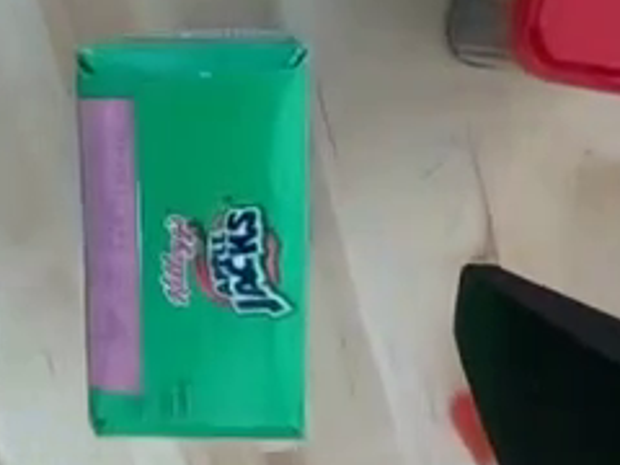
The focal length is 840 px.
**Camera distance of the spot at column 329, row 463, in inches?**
11.5 in from the camera.

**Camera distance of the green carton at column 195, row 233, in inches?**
5.7 in from the camera.

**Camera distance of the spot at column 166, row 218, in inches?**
5.7 in from the camera.

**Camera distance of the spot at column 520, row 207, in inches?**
10.8 in from the camera.

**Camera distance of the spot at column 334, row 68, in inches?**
10.3 in from the camera.

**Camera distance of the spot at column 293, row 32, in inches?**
10.2 in from the camera.

